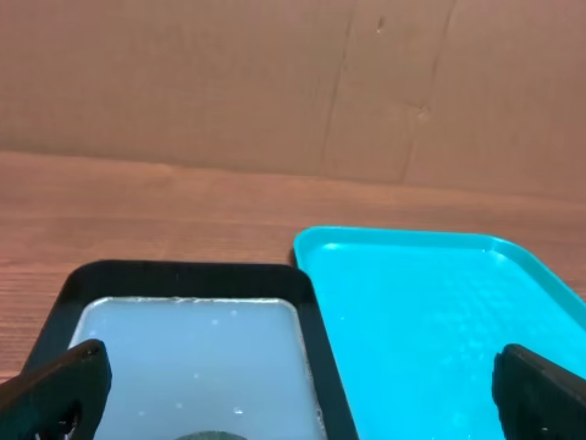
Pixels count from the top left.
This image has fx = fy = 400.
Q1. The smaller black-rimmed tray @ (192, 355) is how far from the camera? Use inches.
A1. 11.7 in

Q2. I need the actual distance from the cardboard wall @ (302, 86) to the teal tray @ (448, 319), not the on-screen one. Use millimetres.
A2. 376 mm

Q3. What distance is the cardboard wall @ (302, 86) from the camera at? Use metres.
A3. 0.574 m

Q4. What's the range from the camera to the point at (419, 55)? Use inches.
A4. 22.5 in

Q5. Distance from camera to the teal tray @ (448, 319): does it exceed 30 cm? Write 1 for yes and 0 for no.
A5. 1

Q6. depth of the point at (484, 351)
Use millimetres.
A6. 344 mm

